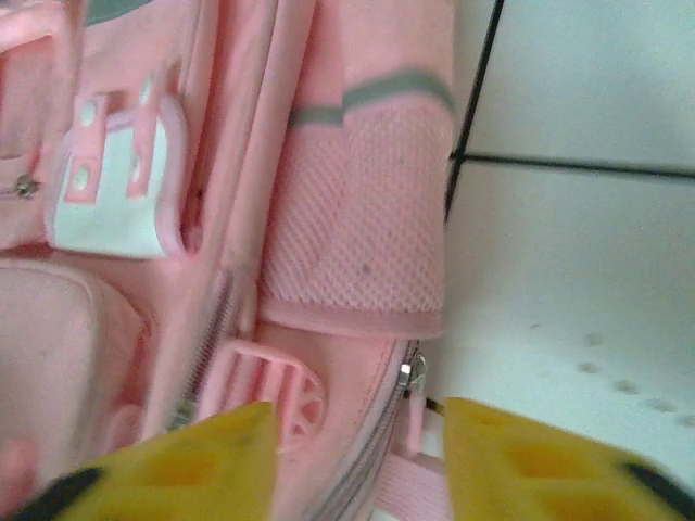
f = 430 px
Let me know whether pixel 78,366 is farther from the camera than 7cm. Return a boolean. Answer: true
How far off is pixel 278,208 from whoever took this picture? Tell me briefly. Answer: Somewhere near 15.9cm.
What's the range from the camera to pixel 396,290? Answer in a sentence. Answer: It's roughly 13.5cm from the lens.
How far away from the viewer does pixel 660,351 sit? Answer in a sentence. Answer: The camera is 13.2cm from pixel 660,351.
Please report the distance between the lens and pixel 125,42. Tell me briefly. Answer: Approximately 21.4cm.
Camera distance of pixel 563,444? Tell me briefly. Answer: Depth: 6.9cm.
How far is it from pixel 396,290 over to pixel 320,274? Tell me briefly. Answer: 2.8cm
